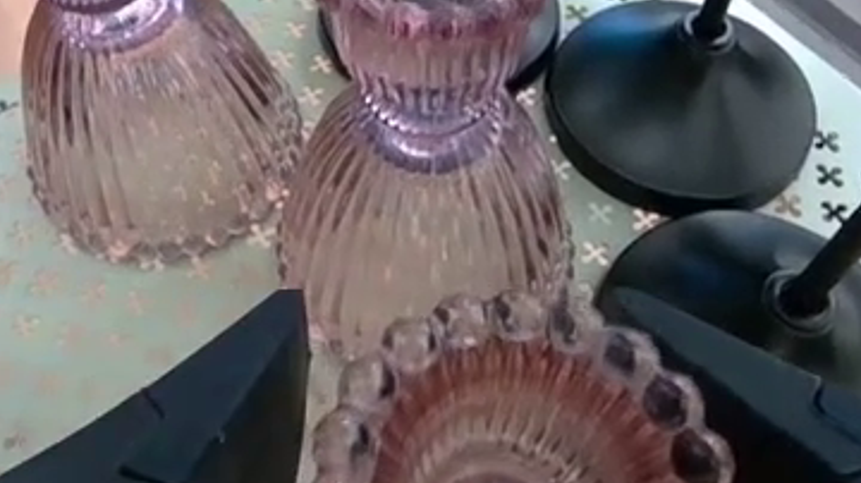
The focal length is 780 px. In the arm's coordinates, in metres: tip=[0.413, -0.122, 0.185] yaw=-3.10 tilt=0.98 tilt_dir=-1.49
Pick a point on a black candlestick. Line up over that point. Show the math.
Black candlestick: pixel (740, 266)
Going straight down, the gripper lands at: (464, 463)
Gap right in the picture ≈ 0.055 m
Gap up in the picture ≈ 0.030 m
Picture right, in the arm's axes = (cos(yaw), sin(yaw)) = (cos(-3.10), sin(-3.10)) = (-0.999, -0.042)
Picture up, in the arm's axes = (-sin(yaw), cos(yaw)) = (0.042, -0.999)
Move = gap right · picture right + gap up · picture up = 0.055 · (-0.999, -0.042) + 0.030 · (0.042, -0.999) = (-0.054, -0.032) m
Target = tip + move = (0.413, -0.122) + (-0.054, -0.032) = (0.359, -0.154) m
Distance to move = √((-0.054)² + (-0.032)²) = 0.063 m
Lined up already (within 0.02 m)? 0.063 ≥ 0.02, so no
